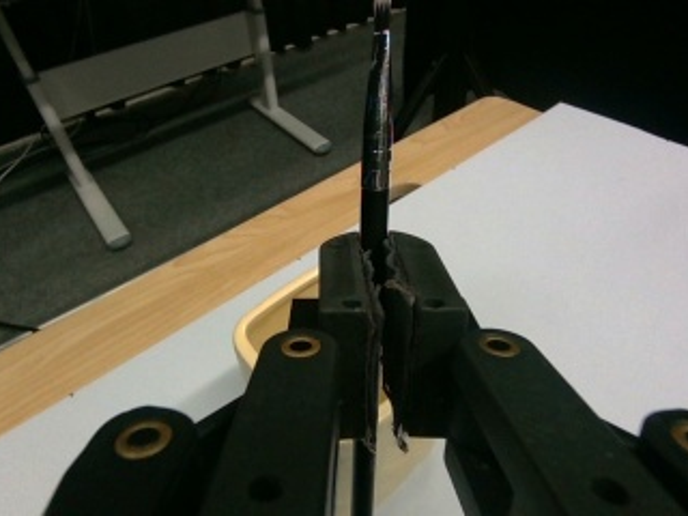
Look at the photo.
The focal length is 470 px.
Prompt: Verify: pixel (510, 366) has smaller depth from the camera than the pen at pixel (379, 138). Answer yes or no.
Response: Yes.

